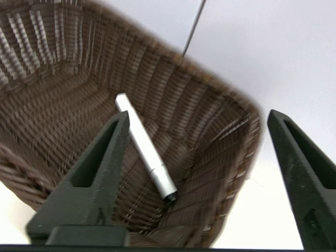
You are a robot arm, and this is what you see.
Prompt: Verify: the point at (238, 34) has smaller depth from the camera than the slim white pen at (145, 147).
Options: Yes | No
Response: Yes

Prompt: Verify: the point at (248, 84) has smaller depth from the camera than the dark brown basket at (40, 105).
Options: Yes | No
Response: Yes

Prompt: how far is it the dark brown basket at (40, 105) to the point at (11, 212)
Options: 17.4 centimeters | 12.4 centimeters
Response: 12.4 centimeters

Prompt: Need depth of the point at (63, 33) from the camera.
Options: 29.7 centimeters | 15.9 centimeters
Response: 29.7 centimeters

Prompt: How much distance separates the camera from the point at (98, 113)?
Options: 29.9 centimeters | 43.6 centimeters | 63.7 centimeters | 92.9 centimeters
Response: 29.9 centimeters

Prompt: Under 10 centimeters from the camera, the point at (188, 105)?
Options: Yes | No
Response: No

